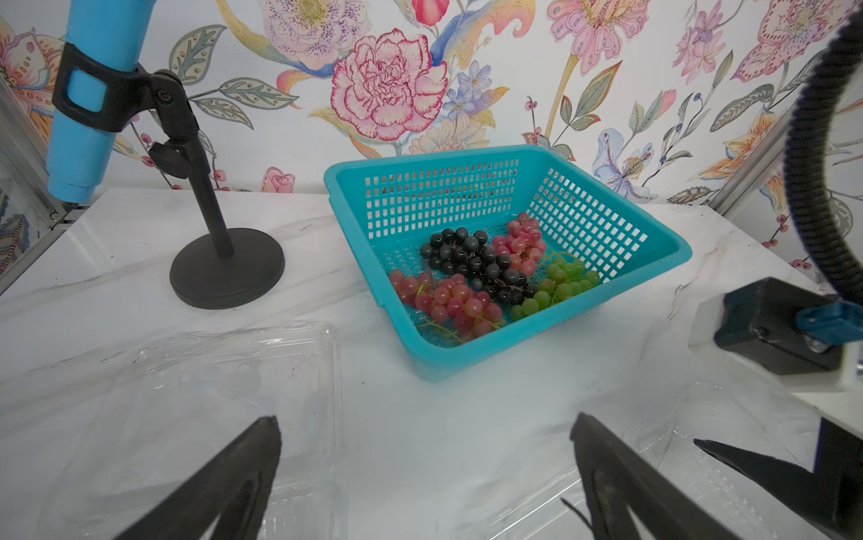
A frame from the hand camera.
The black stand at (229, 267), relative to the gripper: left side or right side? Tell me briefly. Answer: Going by the photo, left.
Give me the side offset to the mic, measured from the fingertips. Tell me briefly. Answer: 205 millimeters left, roughly.
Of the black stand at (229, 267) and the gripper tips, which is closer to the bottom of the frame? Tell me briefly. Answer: The gripper tips are closer to the bottom edge than the black stand at (229, 267).
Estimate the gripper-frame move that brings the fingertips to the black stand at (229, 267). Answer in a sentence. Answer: It's 214 millimeters left, 63 millimeters down and 228 millimeters forward in the gripper's frame.
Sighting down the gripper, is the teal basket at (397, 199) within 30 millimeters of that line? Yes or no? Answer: No
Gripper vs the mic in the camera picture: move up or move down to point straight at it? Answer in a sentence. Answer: Move the hand up.
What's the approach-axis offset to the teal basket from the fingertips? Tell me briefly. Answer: Approx. 318 millimeters.
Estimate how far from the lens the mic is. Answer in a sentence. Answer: Its depth is about 192 millimeters.
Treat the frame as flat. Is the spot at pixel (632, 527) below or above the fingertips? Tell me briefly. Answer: The spot at pixel (632, 527) appears below the fingertips in the frame.
